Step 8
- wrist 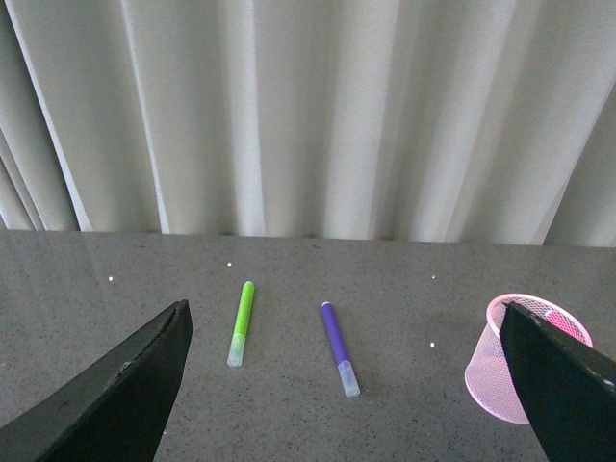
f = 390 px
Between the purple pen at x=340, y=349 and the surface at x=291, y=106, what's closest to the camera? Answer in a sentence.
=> Between the purple pen at x=340, y=349 and the surface at x=291, y=106, the lens is nearest to the purple pen at x=340, y=349.
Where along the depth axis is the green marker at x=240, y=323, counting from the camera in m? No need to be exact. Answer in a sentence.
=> Relative to the camera, the green marker at x=240, y=323 sits at a depth of 0.47 m.
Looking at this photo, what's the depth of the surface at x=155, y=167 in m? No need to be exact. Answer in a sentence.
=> The camera is separated from the surface at x=155, y=167 by 0.58 m.
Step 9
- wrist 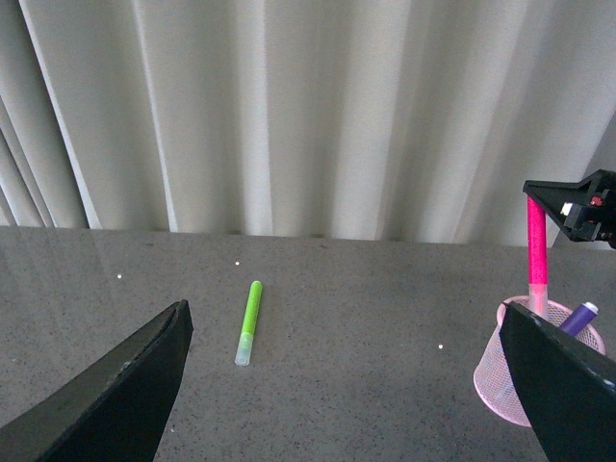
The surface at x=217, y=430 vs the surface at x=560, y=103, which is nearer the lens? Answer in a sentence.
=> Of the surface at x=217, y=430 and the surface at x=560, y=103, the camera is closer to the surface at x=217, y=430.
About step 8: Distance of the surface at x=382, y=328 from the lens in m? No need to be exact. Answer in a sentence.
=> From the lens, the surface at x=382, y=328 is about 0.49 m away.
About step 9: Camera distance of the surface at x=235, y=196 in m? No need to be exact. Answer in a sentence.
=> Along the camera's viewing axis, the surface at x=235, y=196 is 0.66 m out.
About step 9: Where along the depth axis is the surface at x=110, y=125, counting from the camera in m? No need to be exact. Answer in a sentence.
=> The surface at x=110, y=125 has a depth from the camera of 0.57 m.
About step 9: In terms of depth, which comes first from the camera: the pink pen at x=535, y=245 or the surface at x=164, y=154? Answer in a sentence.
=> Between the pink pen at x=535, y=245 and the surface at x=164, y=154, the lens is nearest to the pink pen at x=535, y=245.
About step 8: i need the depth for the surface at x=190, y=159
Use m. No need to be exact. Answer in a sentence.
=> The camera sees the surface at x=190, y=159 at a depth of 0.59 m.
